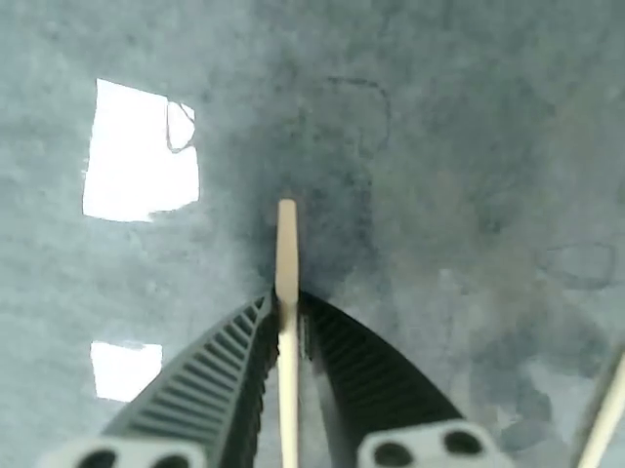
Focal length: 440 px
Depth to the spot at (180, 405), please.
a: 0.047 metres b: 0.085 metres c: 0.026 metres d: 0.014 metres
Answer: b: 0.085 metres
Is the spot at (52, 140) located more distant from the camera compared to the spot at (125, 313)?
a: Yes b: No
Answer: b: No
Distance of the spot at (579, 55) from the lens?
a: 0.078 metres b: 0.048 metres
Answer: a: 0.078 metres
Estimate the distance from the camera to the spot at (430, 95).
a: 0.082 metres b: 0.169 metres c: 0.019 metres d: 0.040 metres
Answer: a: 0.082 metres
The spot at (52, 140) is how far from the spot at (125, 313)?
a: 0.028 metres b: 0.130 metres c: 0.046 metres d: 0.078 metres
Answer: c: 0.046 metres
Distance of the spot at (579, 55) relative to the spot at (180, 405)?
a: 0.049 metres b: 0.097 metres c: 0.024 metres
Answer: b: 0.097 metres
